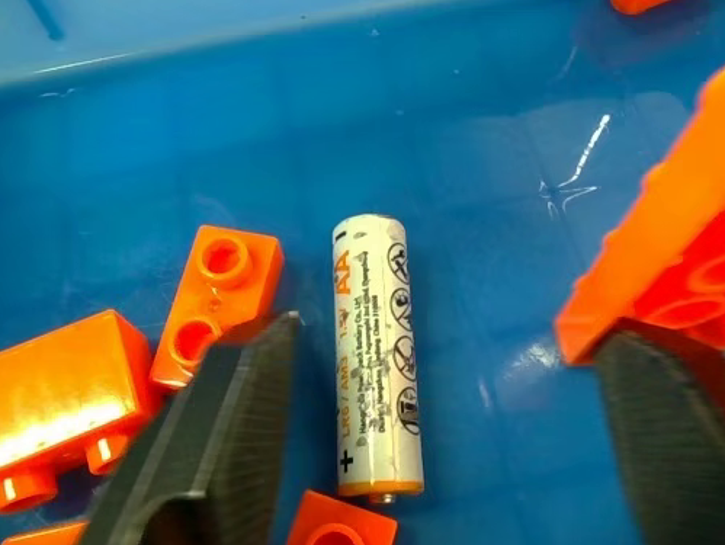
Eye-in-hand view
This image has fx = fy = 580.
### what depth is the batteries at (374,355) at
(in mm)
Looks like 104 mm.

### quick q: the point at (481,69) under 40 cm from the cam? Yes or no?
yes

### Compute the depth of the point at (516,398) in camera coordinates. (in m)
The point at (516,398) sits about 0.112 m away.

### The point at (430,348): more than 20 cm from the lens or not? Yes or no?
no

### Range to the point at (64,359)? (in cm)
Looks like 9.7 cm.

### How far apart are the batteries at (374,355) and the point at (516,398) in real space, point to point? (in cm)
The distance is about 3.0 cm.

